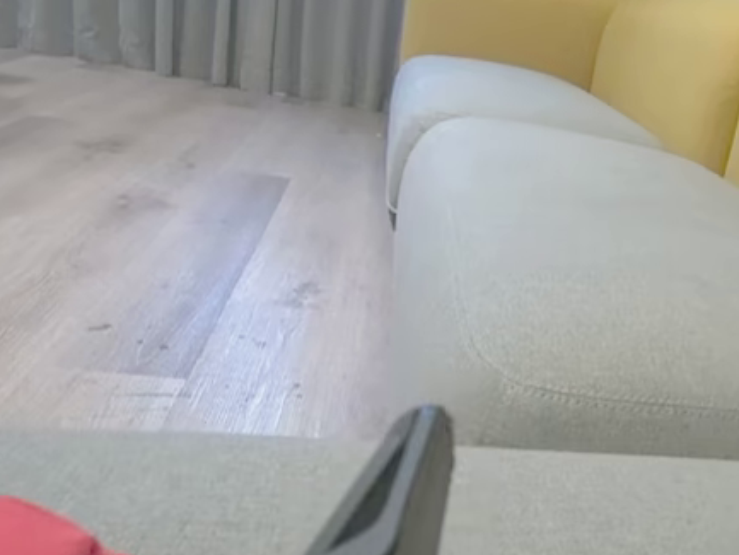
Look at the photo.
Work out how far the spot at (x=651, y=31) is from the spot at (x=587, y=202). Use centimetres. Around 137.1 centimeters
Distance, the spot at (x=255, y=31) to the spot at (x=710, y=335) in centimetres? Around 313.9 centimeters
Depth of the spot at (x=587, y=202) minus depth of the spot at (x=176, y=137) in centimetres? Around -167.8 centimeters
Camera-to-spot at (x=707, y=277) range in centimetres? Around 72.0 centimeters
